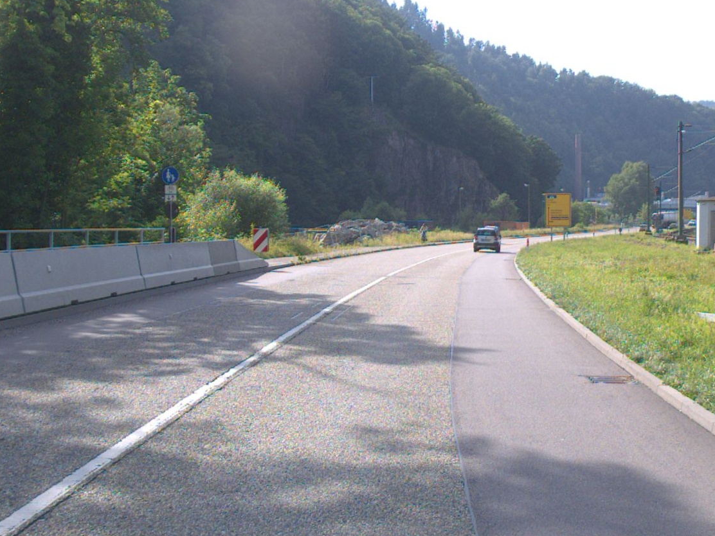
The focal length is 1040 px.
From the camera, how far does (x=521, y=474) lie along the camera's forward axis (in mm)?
6545

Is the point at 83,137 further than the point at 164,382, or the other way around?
the point at 83,137

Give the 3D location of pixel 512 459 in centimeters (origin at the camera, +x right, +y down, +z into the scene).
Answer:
(104, 123, 700)

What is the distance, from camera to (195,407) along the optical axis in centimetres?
904

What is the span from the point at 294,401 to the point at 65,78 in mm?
23488

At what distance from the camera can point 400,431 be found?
798 cm

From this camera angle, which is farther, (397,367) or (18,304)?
(18,304)

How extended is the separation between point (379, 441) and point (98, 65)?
31150 millimetres

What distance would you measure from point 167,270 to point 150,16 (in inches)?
387

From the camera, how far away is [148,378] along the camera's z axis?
1073 cm

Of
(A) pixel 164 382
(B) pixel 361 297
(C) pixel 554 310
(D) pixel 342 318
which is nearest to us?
(A) pixel 164 382

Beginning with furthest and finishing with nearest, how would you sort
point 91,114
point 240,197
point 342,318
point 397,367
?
point 240,197 > point 91,114 > point 342,318 > point 397,367

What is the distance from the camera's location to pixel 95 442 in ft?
24.9

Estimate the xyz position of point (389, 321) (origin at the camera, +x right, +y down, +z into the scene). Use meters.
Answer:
(0.55, 0.85, 17.33)

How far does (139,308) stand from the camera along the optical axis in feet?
62.9

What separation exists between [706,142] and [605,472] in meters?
62.9

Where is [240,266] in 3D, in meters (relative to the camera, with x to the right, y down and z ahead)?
(-3.43, -0.06, 30.88)

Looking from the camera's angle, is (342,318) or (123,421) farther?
(342,318)

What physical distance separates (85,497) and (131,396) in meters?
3.48

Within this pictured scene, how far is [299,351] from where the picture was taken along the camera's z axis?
13.0 m

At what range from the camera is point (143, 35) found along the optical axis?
31.4 m

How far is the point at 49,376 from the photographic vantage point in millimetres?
10811

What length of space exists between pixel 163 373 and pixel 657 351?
552 cm
